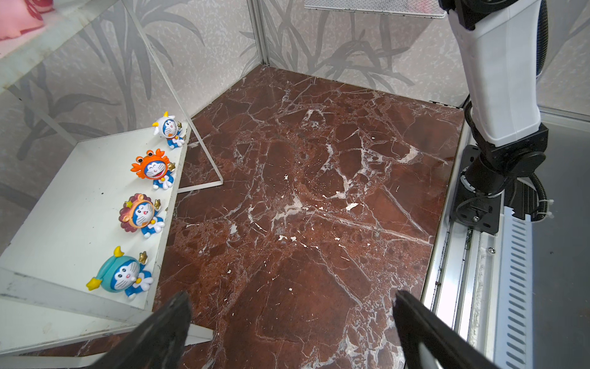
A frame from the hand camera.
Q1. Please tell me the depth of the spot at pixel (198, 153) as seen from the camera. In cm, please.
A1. Approx. 56.4 centimetres

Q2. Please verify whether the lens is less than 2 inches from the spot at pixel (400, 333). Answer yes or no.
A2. No

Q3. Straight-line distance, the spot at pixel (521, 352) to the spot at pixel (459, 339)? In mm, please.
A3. Approx. 364 millimetres

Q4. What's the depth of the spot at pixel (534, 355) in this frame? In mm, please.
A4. Approx. 277 millimetres

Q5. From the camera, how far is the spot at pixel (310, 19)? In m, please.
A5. Approx. 0.694 metres

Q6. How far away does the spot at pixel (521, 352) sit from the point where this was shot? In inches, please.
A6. Approx. 11.0 inches

